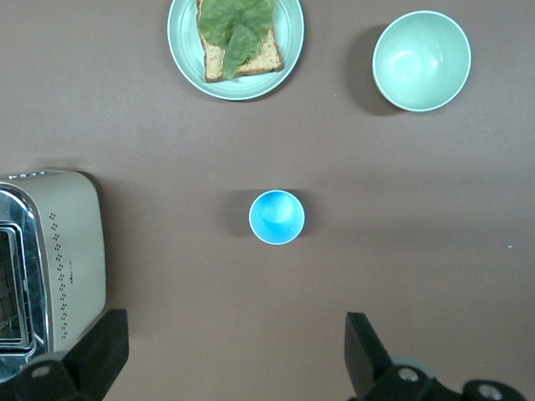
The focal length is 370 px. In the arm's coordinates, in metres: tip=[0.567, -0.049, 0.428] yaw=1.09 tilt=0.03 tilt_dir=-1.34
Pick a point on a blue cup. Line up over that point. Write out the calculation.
Blue cup: at (275, 212)
Going straight down, the gripper lands at: (259, 204)
Gap right in the image ≈ 0.025 m
Gap up in the image ≈ -0.015 m
Image right, in the arm's axes = (cos(yaw), sin(yaw)) = (cos(1.09), sin(1.09)) = (0.462, 0.887)
Image up, in the arm's axes = (-sin(yaw), cos(yaw)) = (-0.887, 0.462)
Move = gap right × image right + gap up × image up = 0.025 × (0.462, 0.887) + (-0.015) × (-0.887, 0.462) = (0.025, 0.015) m
New position = tip + move = (0.567, -0.049) + (0.025, 0.015) = (0.592, -0.034) m
Length of the move = √(0.025² + 0.015²) = 0.029 m
Lined up before moving (within 0.02 m)? 0.029 ≥ 0.02, so no
